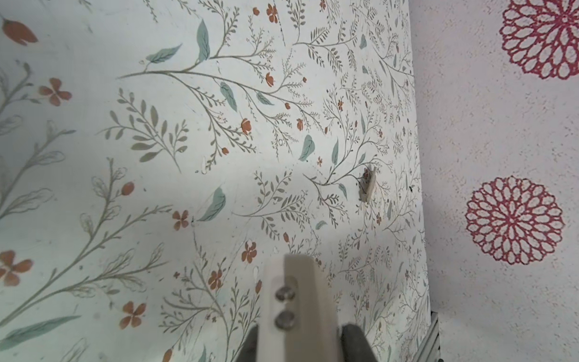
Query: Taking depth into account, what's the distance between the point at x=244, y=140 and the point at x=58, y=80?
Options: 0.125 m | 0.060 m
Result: 0.125 m
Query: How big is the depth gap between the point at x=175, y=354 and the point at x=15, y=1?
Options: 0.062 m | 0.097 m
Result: 0.062 m
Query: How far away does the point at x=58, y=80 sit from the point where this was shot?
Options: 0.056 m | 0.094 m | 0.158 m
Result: 0.158 m
